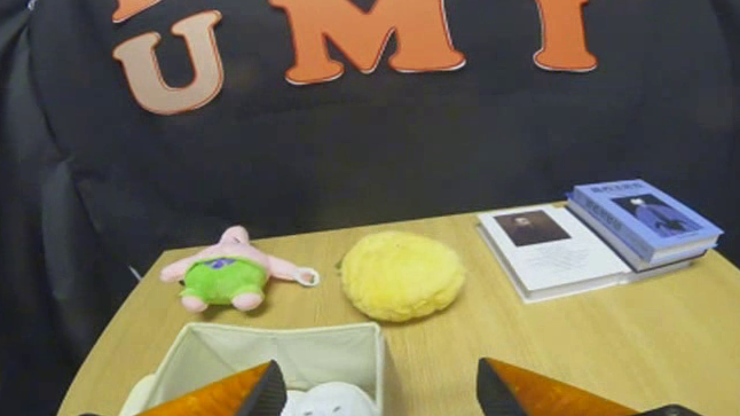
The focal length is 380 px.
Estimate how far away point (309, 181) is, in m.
0.851
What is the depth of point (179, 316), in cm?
54.8
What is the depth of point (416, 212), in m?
0.903
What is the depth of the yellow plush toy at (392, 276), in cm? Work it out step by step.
Physical size ≈ 16.2 cm
Endpoints: (341, 276), (464, 276)
Size in pixels = 464 - 341 = 123 px
Depth = focal length · physical size / size in pixels = 380 · 16.2 / 123 = 50.0 cm
